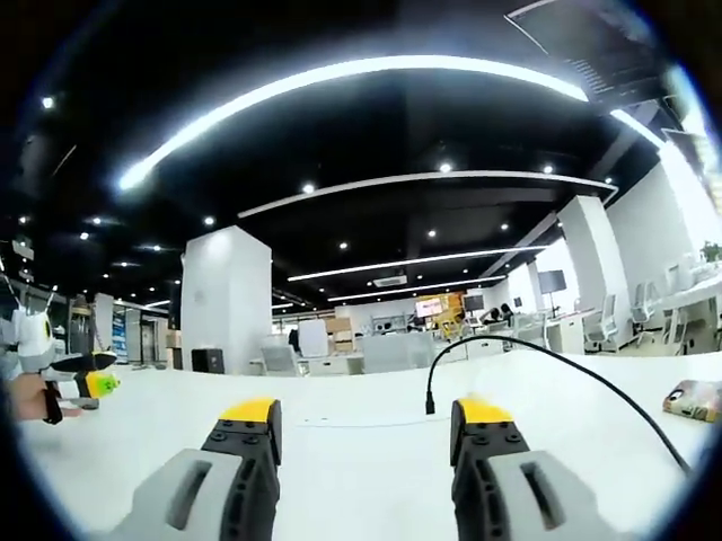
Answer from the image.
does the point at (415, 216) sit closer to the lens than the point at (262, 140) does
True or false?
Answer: false
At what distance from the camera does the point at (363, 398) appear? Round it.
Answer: 0.6m
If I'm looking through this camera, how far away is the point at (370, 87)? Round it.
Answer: 1.6m
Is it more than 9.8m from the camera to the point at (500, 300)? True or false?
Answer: false
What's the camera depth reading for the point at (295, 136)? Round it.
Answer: 2.1m
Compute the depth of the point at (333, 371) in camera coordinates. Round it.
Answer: 2.2m
